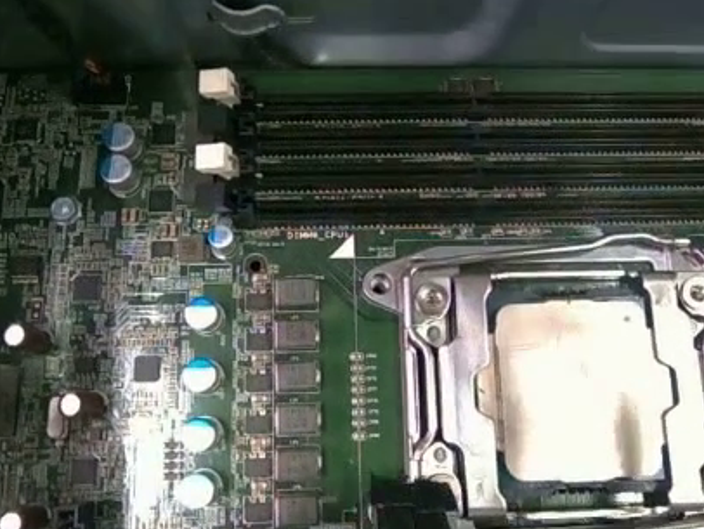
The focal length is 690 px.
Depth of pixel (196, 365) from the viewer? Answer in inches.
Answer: 6.6 inches.
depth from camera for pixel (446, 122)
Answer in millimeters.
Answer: 191 millimeters.
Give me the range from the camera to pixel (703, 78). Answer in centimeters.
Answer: 19.6 centimeters.
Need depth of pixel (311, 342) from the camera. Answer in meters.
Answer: 0.171 meters.
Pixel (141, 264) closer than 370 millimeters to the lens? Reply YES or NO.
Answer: YES.
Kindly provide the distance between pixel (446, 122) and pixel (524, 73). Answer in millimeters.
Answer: 28 millimeters.
